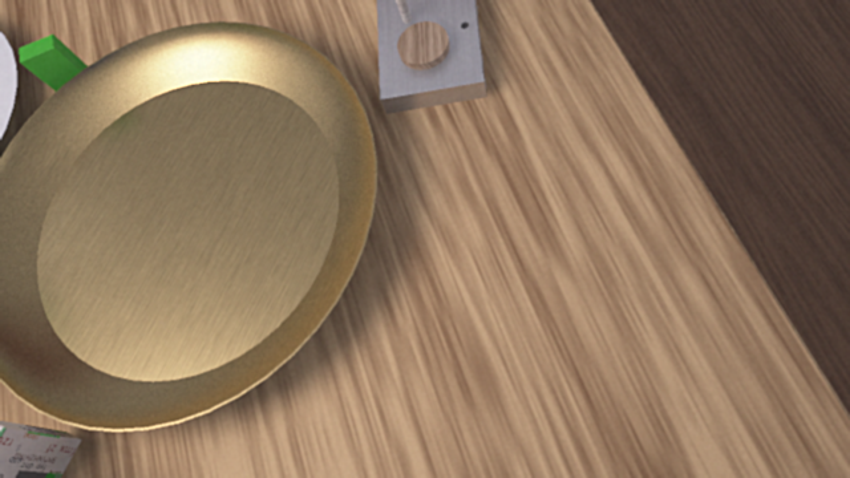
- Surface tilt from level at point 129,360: 0°
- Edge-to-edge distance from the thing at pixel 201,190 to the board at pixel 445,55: 0.7in
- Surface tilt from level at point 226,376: 31°
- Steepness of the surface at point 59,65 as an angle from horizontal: 90°
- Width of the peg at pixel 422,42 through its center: 1.3in
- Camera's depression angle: 65°
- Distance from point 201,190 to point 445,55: 7.2in
